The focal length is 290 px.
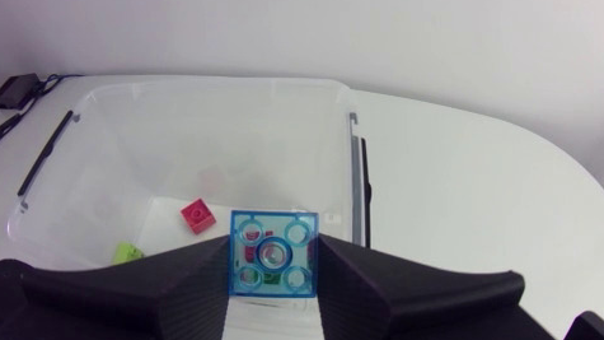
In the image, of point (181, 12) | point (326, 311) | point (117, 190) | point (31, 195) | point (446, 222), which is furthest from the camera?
point (181, 12)

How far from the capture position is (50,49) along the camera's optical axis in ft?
1.74

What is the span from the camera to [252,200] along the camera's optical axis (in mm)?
357

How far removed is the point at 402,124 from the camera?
1.491 feet

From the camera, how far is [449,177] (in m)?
0.39

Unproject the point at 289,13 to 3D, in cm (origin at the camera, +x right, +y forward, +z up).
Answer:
(-1.7, 42.5, 25.6)

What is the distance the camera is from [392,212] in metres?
0.36

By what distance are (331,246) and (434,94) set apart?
50.3cm

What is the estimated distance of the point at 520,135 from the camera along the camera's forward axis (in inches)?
17.49

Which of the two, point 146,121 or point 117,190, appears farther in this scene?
point 117,190

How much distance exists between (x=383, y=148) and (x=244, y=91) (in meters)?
0.25

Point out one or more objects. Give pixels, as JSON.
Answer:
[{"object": "clear plastic tub", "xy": [211, 80]}]

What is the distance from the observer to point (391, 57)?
0.46 metres

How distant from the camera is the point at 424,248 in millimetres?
327

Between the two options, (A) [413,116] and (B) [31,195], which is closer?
(B) [31,195]

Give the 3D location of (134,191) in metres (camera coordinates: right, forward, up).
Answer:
(-0.216, 0.330, -0.029)

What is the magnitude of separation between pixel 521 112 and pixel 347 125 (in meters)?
0.49

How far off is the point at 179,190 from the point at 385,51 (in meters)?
0.39
